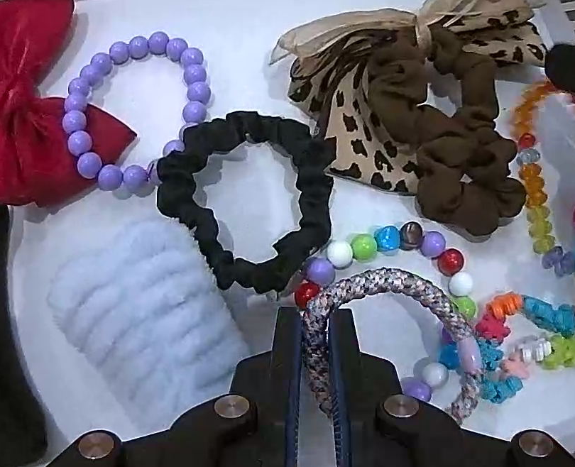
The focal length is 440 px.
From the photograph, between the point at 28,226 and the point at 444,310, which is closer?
the point at 444,310

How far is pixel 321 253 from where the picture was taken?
0.154m

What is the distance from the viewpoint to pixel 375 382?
90mm

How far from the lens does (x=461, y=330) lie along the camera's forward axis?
129 mm

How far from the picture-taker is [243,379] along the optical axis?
0.308 feet

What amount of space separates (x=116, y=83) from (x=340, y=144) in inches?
3.90

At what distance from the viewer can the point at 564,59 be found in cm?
12.6

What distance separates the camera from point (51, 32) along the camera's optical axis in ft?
0.518

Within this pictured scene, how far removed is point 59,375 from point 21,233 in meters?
0.058

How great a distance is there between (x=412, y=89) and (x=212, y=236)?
88 mm

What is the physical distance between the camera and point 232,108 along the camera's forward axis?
6.65 inches

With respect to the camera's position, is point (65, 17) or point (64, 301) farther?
point (65, 17)

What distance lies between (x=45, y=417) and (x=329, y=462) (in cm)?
10.6

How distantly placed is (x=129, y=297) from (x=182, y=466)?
0.057m

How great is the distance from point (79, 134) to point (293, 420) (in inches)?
4.85

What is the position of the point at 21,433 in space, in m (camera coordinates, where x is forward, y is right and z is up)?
(0.118, -0.091, -0.068)

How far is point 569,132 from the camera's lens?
0.575ft

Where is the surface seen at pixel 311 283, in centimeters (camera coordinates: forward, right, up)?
(14.9, 0.8, -1.7)

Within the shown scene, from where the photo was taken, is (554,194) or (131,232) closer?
(131,232)

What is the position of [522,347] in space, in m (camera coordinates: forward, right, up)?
(0.148, 0.090, -0.045)

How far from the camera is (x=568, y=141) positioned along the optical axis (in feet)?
0.571
